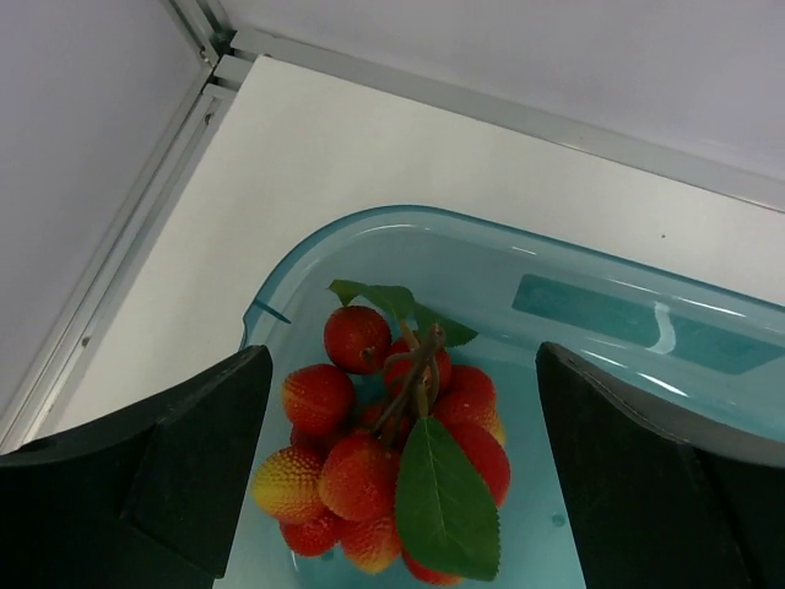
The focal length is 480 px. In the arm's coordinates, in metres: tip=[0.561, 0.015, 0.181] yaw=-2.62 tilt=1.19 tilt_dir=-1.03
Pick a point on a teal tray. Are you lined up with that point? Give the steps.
Teal tray: pixel (368, 227)
Going straight down, the gripper lands at: (408, 378)
Error right in the picture ~ -0.020 m
Error up in the picture ~ 0.080 m
Picture right, in the arm's axes = (cos(yaw), sin(yaw)) = (cos(-2.62), sin(-2.62)) = (-0.867, -0.498)
Picture up, in the arm's axes = (-sin(yaw), cos(yaw)) = (0.498, -0.867)
Move = error right * picture right + error up * picture up = -0.020 * (-0.867, -0.498) + 0.080 * (0.498, -0.867) = (0.057, -0.059) m
Target = tip + move = (0.561, 0.015) + (0.057, -0.059) = (0.618, -0.044) m
Distance to move = sqrt(0.057**2 + (-0.059)**2) = 0.082 m
Lined up (within 0.02 m)? 0.082 >= 0.02, so no
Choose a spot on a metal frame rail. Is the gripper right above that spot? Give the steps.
Metal frame rail: pixel (135, 233)
Going straight down, the gripper lands at: (408, 378)
Error right in the picture ~ -0.210 m
Error up in the picture ~ 0.128 m
Picture right, in the arm's axes = (cos(yaw), sin(yaw)) = (cos(-2.62), sin(-2.62)) = (-0.867, -0.498)
Picture up, in the arm's axes = (-sin(yaw), cos(yaw)) = (0.498, -0.867)
Move = error right * picture right + error up * picture up = -0.210 * (-0.867, -0.498) + 0.128 * (0.498, -0.867) = (0.246, -0.006) m
Target = tip + move = (0.561, 0.015) + (0.246, -0.006) = (0.807, 0.009) m
Distance to move = sqrt(0.246**2 + (-0.006)**2) = 0.246 m
Lined up (within 0.02 m)? 0.246 >= 0.02, so no
